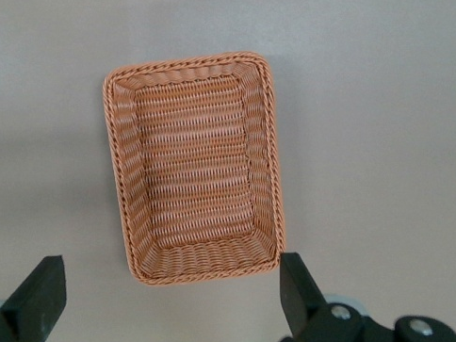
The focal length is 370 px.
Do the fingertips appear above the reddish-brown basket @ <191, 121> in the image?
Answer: No
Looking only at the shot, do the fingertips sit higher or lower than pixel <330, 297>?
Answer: Higher
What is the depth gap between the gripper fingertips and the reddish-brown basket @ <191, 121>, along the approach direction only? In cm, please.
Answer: ~42.5 cm
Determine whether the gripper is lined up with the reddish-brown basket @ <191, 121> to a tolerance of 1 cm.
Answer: No
